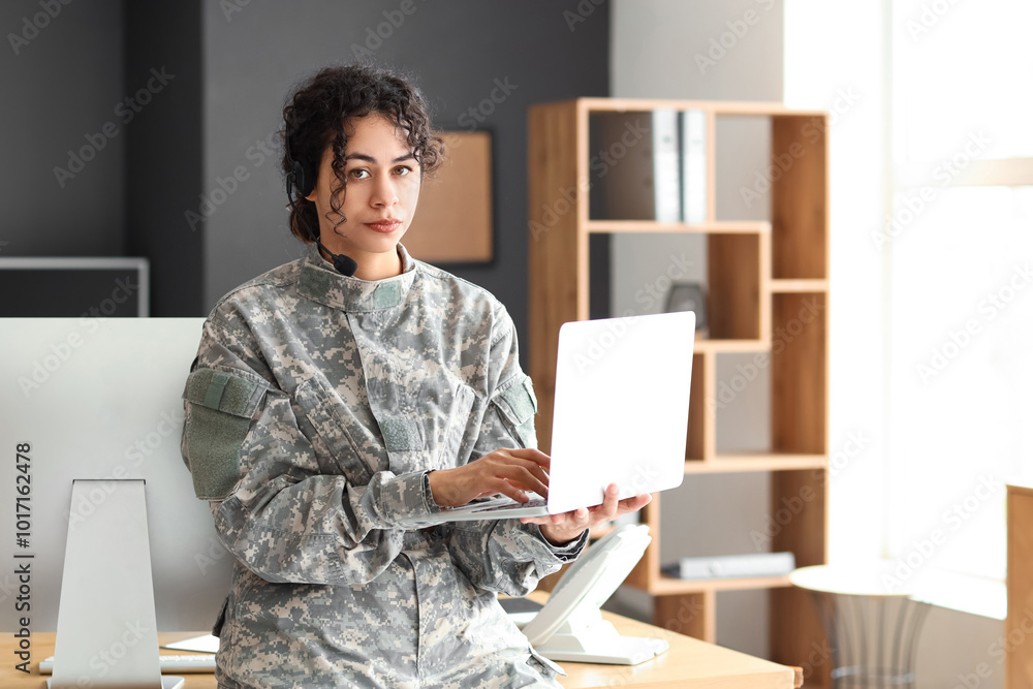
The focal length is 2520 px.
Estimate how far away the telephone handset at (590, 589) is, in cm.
483.5
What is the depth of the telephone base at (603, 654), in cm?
483.1
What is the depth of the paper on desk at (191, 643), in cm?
491.5
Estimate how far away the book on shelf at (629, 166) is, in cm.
629.7
